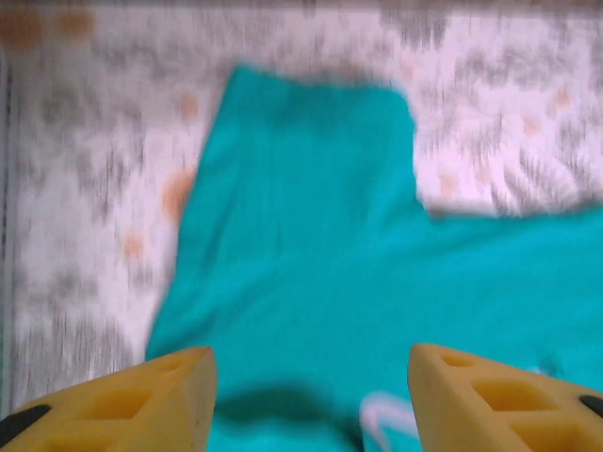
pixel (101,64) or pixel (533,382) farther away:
pixel (101,64)
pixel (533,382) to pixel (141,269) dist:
236 mm
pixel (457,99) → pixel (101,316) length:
306 mm
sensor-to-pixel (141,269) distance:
248 mm
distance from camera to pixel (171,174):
259 mm
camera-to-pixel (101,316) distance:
241 mm
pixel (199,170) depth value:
261 mm
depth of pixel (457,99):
289 mm
